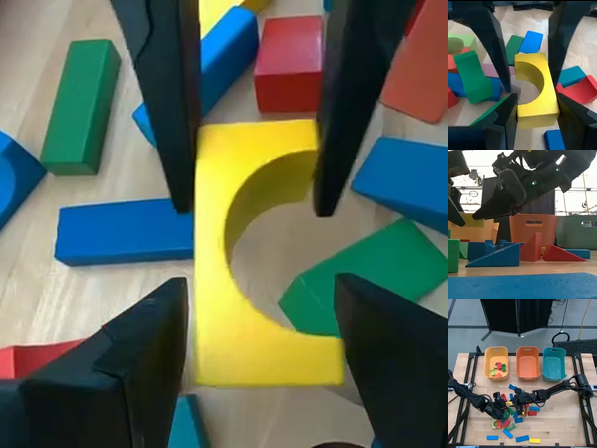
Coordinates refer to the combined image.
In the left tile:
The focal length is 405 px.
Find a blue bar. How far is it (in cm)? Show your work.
Pixel: (117, 230)
Opposite edges: (122, 202), (125, 261)
Size in the image = √((125 - 122)² + (261 - 202)²) = 59 px
Physical size ≈ 2.6 cm
Depth = focal length · physical size / size in the image = 405 · 2.6 / 59 = 17.8 cm
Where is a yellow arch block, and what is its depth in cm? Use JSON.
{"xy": [212, 261], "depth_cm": 8.4}
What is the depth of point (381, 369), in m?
0.080
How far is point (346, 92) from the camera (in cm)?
8.4
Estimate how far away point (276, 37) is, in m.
0.191
